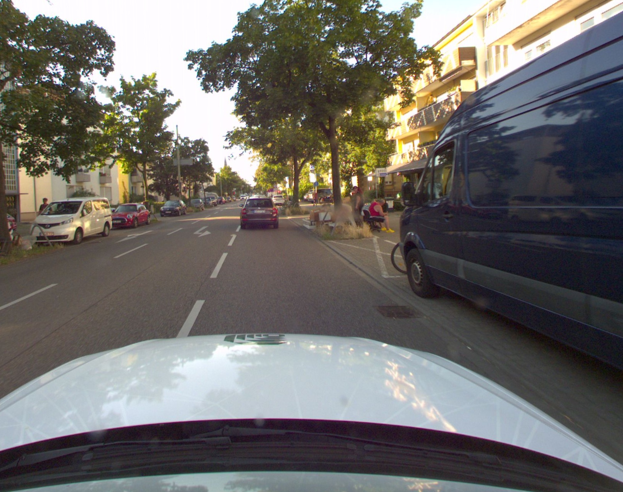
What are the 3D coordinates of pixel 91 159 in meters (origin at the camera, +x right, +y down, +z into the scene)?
(-14.96, -5.67, 22.61)

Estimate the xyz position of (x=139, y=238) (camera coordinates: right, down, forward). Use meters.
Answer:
(-7.07, -0.26, 14.34)

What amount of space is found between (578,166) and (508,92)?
1071 millimetres

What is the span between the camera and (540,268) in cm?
327

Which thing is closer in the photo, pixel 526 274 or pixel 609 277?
pixel 609 277

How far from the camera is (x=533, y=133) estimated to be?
322 cm

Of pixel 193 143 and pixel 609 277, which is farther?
pixel 193 143

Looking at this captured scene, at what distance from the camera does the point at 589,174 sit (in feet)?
8.93

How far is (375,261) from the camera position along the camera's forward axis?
8704 mm

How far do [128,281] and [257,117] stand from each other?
836cm

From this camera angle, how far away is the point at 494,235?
380cm

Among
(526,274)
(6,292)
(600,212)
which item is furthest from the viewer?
(6,292)

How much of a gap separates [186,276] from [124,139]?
20541mm

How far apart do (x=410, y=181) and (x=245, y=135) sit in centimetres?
2177

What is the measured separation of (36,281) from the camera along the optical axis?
689 centimetres

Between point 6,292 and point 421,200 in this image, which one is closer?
point 421,200

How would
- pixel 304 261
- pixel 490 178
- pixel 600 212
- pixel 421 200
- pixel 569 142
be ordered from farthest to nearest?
pixel 304 261 → pixel 421 200 → pixel 490 178 → pixel 569 142 → pixel 600 212

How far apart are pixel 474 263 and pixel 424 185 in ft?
4.68

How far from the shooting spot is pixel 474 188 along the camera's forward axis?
159 inches

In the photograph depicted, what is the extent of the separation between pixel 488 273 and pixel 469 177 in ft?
3.15

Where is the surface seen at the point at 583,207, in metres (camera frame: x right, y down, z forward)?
(1.76, -0.28, 2.81)

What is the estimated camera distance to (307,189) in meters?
58.8

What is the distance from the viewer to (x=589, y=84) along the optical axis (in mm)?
2684
